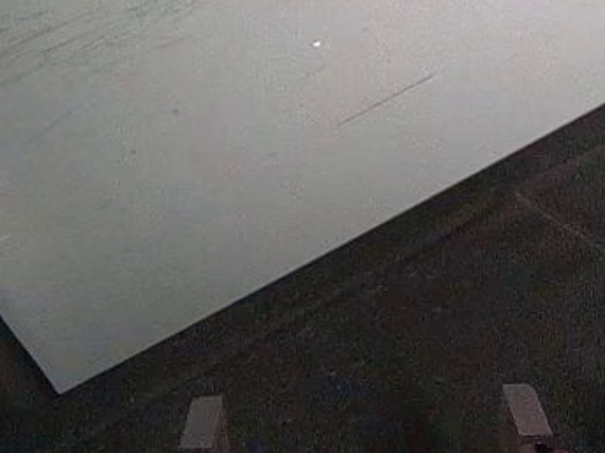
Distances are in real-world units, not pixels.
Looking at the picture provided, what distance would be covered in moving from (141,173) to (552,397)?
49.8cm

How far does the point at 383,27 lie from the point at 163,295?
0.37m

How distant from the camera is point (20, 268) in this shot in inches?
27.81

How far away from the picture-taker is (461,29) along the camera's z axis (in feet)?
2.42

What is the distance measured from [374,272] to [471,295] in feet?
0.21

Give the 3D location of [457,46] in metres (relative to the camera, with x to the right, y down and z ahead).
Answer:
(0.172, -0.199, 0.746)

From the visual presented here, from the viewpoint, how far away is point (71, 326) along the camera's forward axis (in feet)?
2.45

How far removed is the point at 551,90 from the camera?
80.8 centimetres

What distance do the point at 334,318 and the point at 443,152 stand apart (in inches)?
17.67

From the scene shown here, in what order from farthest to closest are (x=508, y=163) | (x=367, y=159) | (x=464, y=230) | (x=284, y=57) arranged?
1. (x=367, y=159)
2. (x=284, y=57)
3. (x=508, y=163)
4. (x=464, y=230)

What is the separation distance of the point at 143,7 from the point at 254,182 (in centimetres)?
21.2

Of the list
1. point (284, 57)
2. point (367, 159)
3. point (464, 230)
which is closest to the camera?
point (464, 230)

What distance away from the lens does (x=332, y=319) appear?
1.287ft

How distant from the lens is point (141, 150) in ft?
2.27

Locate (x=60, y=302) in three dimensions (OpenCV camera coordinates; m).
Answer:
(-0.245, 0.075, 0.733)

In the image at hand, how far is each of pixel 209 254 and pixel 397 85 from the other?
27.3 centimetres

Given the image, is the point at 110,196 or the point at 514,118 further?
the point at 514,118

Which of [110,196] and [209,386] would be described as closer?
[209,386]

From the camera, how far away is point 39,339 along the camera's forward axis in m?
0.74

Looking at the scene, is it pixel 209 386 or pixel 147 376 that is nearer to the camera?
pixel 209 386

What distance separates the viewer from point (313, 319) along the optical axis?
39.9 cm

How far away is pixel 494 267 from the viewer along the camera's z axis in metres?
0.38

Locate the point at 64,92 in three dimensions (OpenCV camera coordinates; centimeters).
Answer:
(-22.2, -12.6, 64.9)
